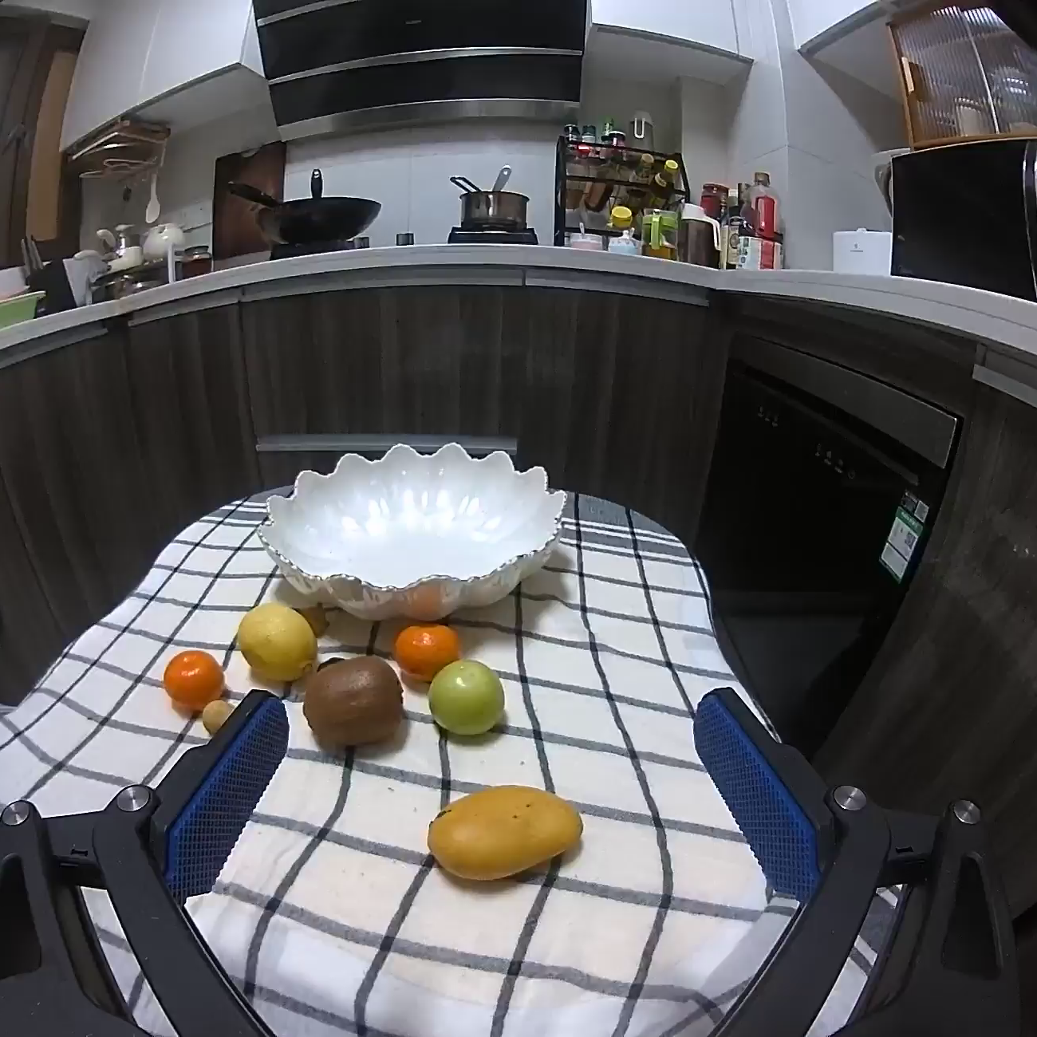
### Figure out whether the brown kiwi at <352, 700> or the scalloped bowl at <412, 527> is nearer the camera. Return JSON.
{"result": "brown kiwi"}

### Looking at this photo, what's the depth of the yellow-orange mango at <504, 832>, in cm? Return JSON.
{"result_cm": 20}

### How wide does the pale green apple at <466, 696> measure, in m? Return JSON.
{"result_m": 0.05}

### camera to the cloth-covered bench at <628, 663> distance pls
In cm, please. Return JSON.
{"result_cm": 36}

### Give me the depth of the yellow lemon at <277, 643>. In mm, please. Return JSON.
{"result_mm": 310}

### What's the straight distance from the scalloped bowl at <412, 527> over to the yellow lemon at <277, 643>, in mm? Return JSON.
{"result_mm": 252}

